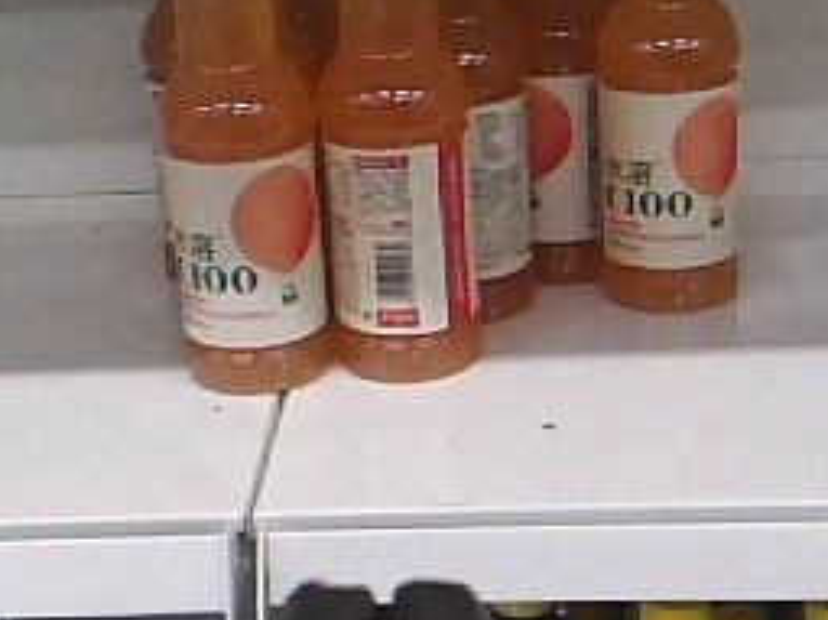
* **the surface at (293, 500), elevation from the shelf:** 0.0 centimetres
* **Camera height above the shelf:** 30.2 centimetres
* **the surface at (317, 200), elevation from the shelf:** 7.5 centimetres
